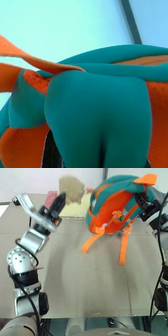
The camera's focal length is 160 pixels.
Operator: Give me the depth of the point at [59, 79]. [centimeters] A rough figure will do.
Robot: 6
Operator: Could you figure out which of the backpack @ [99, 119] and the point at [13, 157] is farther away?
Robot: point at [13, 157]
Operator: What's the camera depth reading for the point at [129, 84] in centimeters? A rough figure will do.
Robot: 7
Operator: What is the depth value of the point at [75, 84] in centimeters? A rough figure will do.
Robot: 6
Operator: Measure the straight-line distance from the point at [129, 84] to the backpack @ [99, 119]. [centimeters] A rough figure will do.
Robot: 2
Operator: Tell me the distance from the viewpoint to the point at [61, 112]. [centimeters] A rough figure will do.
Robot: 6
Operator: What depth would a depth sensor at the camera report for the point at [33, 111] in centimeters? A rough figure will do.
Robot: 8
